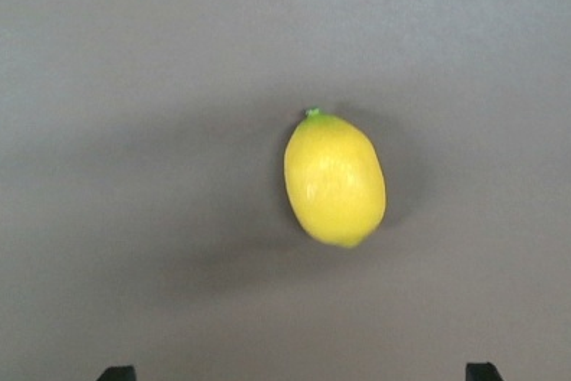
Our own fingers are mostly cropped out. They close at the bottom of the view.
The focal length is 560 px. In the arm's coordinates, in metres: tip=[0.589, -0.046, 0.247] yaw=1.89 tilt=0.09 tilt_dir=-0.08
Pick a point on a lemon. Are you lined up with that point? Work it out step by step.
Lemon: at (336, 179)
Going straight down, the gripper lands at: (329, 207)
Error right in the image ≈ 0.005 m
Error up in the image ≈ 0.017 m
Image right, in the arm's axes = (cos(yaw), sin(yaw)) = (cos(1.89), sin(1.89)) = (-0.314, 0.949)
Image up, in the arm's axes = (-sin(yaw), cos(yaw)) = (-0.949, -0.314)
Move = error right * image right + error up * image up = 0.005 * (-0.314, 0.949) + 0.017 * (-0.949, -0.314) = (-0.018, -0.001) m
New position = tip + move = (0.589, -0.046) + (-0.018, -0.001) = (0.571, -0.047) m
Length of the move = sqrt((-0.018)^2 + (-0.001)^2) = 0.018 m
Lined up (within 0.02 m)? 0.018 < 0.02, so yes
